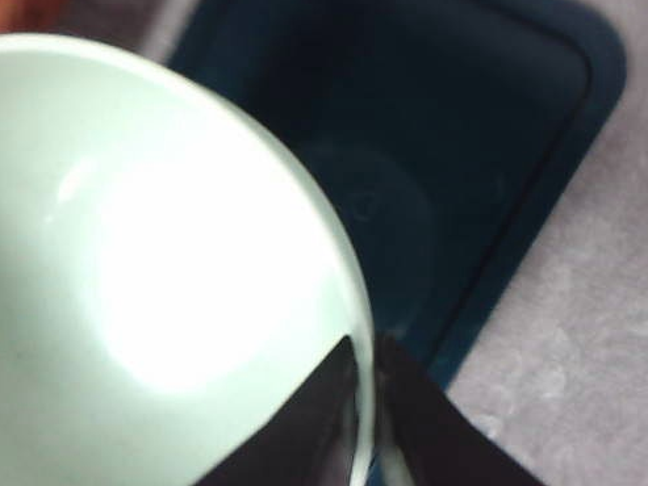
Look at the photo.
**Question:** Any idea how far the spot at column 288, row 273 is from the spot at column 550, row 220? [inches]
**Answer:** About 4.5 inches, straight-line.

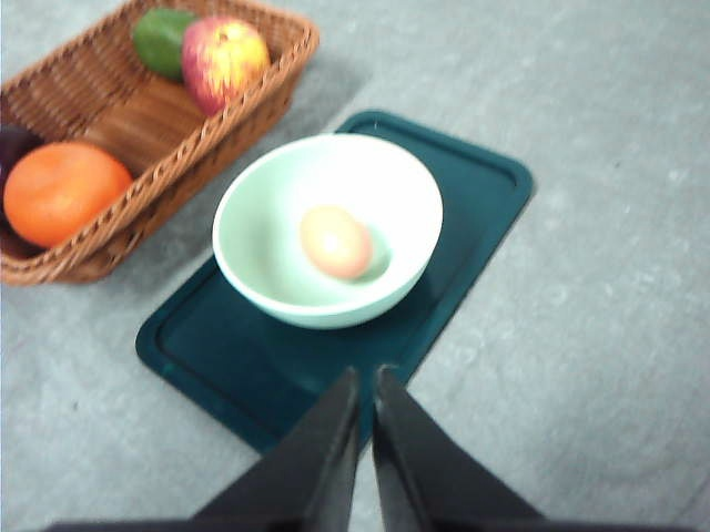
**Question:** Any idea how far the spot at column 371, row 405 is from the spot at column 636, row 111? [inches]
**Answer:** About 12.6 inches, straight-line.

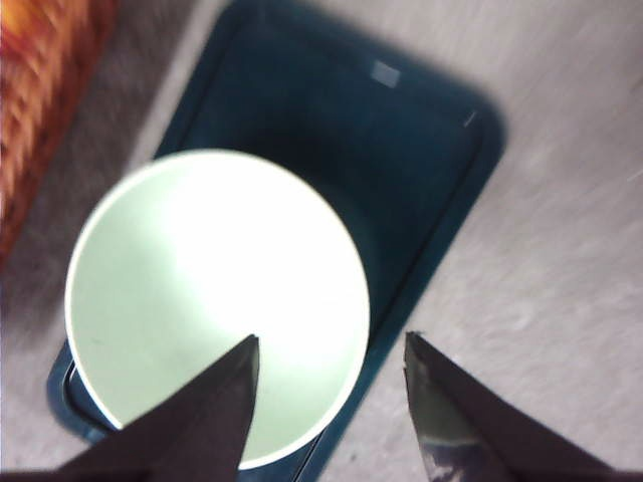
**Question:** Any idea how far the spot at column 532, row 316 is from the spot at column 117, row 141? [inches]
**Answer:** About 9.6 inches, straight-line.

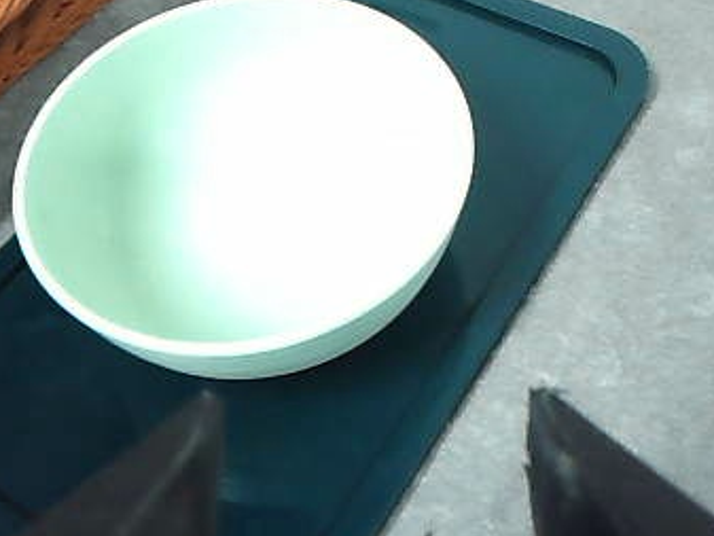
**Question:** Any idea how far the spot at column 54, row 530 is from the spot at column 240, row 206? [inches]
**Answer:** About 9.7 inches, straight-line.

